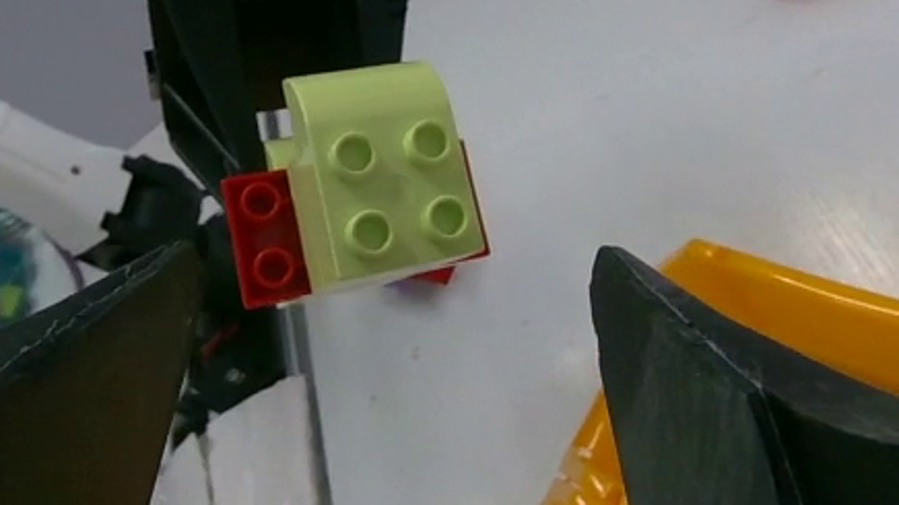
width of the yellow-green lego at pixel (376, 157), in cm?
3.6
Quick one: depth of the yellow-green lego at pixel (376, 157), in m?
0.159
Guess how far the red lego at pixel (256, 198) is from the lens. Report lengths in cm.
19.1
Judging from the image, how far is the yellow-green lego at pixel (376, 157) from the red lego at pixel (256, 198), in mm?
45
